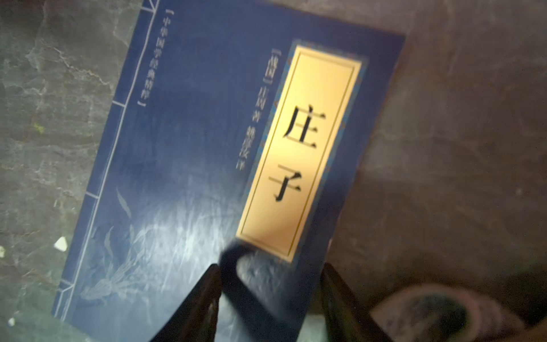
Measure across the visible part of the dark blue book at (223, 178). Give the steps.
Real size ≈ 13.2 cm
Edge pixels: (101, 141), (338, 214)
Apparent size = sqrt((338 - 101)^2 + (214 - 141)^2) = 248 px
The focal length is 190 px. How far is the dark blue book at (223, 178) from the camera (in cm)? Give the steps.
Distance from the camera = focal length * real size / apparent size = 190 * 13.2 / 248 = 10.1 cm
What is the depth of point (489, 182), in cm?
9.2
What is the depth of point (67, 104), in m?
0.122
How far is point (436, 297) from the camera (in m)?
0.095
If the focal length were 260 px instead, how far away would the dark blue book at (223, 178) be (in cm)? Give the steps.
Distance from the camera = focal length * real size / apparent size = 260 * 13.2 / 248 = 13.8 cm
